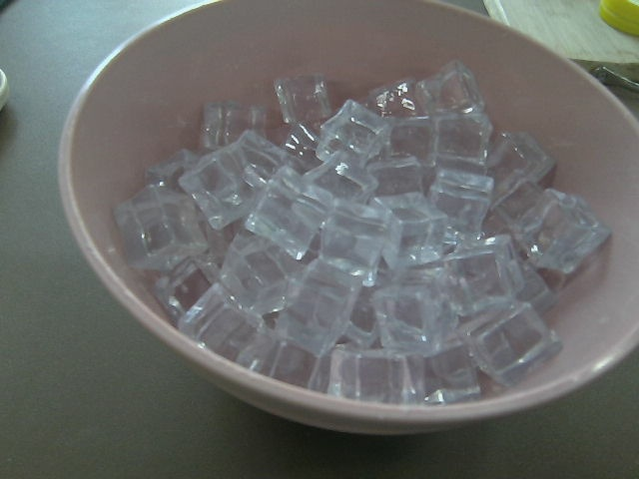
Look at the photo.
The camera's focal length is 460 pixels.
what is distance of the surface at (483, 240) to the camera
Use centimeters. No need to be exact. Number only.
19
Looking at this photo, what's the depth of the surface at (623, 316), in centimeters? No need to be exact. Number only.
15
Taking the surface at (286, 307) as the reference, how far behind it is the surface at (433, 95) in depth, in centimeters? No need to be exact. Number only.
6
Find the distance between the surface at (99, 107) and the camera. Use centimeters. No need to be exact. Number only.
17
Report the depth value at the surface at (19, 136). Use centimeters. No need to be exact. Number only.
28
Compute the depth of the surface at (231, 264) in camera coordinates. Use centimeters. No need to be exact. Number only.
18
